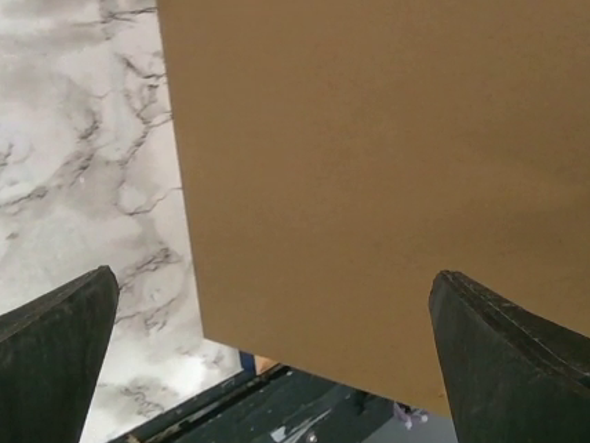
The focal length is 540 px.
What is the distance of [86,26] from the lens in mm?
321

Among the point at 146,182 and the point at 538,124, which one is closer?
the point at 538,124

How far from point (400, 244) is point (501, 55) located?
4.05 inches

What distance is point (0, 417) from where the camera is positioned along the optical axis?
9.1 cm

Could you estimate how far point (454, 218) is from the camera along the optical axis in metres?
0.255

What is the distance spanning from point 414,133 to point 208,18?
153mm

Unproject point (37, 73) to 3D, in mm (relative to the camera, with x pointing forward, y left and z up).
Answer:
(304, 146, 84)

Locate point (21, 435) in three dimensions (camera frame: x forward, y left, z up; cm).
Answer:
(9.7, 5.0, -3.9)

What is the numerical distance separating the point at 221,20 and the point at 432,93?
0.144m

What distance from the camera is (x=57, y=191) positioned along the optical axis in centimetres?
31.8

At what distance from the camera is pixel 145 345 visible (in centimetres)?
37.4

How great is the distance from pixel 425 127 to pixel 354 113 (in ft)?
0.130

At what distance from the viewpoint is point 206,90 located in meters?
0.343

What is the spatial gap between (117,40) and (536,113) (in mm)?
250

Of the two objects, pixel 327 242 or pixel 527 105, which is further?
pixel 327 242

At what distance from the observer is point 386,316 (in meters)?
0.297

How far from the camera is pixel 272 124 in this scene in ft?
1.032

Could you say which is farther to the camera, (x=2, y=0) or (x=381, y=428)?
(x=381, y=428)

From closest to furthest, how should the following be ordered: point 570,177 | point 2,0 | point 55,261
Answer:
point 570,177
point 2,0
point 55,261

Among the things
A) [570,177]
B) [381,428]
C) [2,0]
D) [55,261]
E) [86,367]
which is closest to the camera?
[86,367]

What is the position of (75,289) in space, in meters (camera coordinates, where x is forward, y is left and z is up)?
(0.125, 0.051, -0.016)

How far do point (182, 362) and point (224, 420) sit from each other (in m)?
0.073

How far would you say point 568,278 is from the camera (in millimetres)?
226
